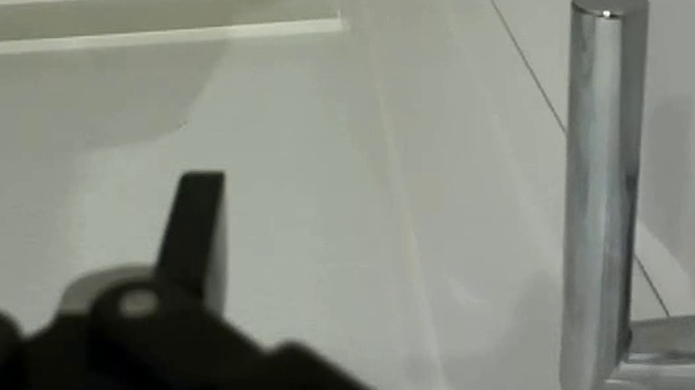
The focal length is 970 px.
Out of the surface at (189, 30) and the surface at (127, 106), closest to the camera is the surface at (127, 106).
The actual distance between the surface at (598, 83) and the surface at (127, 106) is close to 0.75 m.
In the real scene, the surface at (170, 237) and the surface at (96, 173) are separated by 0.73 m, point to point.
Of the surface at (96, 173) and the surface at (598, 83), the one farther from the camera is the surface at (96, 173).
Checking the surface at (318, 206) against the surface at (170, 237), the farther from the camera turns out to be the surface at (318, 206).
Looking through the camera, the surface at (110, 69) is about 1.04 m away.
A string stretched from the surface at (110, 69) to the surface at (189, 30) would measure 0.13 m.
